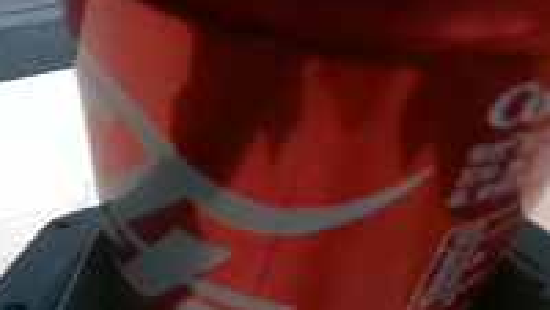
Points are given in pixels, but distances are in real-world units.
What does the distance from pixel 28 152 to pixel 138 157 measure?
17.7 cm

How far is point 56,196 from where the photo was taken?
0.203 metres

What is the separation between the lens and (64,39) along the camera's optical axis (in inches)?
52.92

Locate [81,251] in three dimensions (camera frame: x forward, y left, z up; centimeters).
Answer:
(8.2, 2.7, -1.4)

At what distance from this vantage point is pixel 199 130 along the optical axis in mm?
51

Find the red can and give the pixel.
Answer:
(347, 179)

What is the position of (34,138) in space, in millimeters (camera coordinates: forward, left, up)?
(222, 91, 6)

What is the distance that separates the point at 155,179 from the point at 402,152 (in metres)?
0.024

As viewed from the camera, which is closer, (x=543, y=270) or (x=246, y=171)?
(x=246, y=171)

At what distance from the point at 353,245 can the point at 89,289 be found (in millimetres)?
43

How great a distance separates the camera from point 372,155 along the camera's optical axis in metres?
0.049

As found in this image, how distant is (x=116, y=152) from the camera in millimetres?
60

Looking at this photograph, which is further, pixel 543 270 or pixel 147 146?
pixel 543 270

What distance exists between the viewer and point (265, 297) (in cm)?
6.2

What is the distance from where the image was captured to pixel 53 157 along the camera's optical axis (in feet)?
0.708

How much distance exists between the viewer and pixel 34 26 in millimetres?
1367
